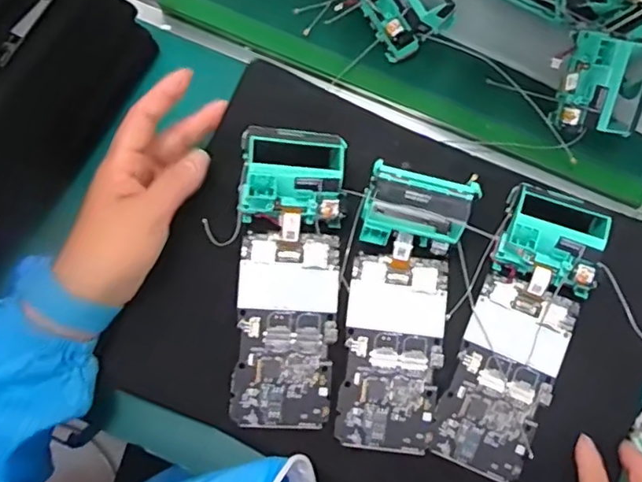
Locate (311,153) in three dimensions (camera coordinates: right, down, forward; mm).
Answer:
(-6, -58, 380)

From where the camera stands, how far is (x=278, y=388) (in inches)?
15.00

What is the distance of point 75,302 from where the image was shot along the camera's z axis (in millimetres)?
353

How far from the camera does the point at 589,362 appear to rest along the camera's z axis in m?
0.378

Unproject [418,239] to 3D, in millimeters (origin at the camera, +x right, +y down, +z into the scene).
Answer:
(67, -1, 388)

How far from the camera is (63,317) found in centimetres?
35.2

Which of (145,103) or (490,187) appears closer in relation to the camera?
(145,103)

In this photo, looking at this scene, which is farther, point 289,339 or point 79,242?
point 289,339

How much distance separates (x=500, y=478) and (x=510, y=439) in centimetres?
2.5

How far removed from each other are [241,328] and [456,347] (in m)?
0.147

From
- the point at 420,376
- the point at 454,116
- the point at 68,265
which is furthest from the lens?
the point at 454,116

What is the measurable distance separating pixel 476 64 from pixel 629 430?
0.948 ft

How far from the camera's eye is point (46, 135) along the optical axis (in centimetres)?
40.5

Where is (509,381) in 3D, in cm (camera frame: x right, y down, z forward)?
(12.7, 9.5, 37.6)

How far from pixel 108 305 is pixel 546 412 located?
0.294 metres

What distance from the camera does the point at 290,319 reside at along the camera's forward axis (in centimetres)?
38.9

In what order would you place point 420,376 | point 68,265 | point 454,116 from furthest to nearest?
point 454,116, point 420,376, point 68,265

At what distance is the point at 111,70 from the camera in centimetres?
43.2

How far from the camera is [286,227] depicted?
1.252ft

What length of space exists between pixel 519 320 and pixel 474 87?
0.187 metres

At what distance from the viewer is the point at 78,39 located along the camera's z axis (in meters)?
0.387

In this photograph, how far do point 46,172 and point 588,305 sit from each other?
39.5 cm
